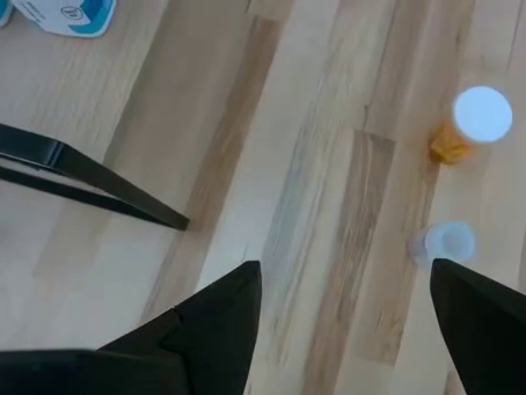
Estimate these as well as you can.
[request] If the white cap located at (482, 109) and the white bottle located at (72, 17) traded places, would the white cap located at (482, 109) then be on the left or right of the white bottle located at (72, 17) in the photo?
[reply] Left.
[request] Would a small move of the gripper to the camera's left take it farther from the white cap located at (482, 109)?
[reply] Yes.
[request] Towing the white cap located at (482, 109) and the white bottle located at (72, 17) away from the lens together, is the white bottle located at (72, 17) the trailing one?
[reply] Yes.
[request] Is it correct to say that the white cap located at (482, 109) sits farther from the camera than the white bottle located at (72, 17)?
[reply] Yes.
